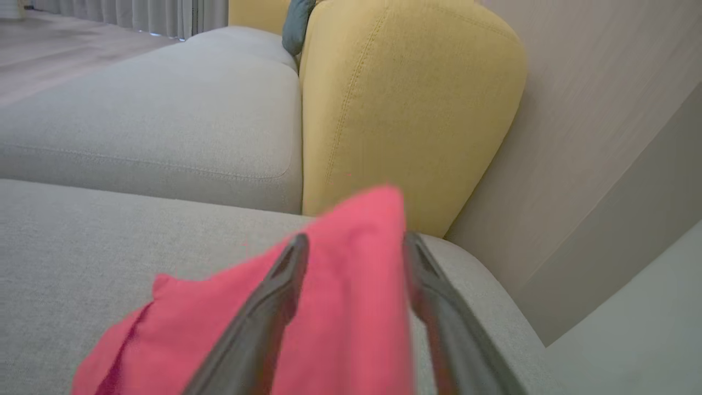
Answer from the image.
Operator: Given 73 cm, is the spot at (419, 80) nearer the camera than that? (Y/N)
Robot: Y
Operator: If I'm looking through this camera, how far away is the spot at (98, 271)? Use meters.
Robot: The estimated depth of the spot at (98, 271) from the camera is 0.223 m.
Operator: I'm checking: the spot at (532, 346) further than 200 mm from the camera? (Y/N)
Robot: Y
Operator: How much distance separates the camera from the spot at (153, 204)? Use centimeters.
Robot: Seen from the camera, the spot at (153, 204) lies at a depth of 32.8 cm.
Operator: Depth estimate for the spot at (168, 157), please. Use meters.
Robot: Seen from the camera, the spot at (168, 157) lies at a depth of 0.456 m.
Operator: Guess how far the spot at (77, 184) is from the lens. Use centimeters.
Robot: The spot at (77, 184) is at a depth of 41.8 cm.
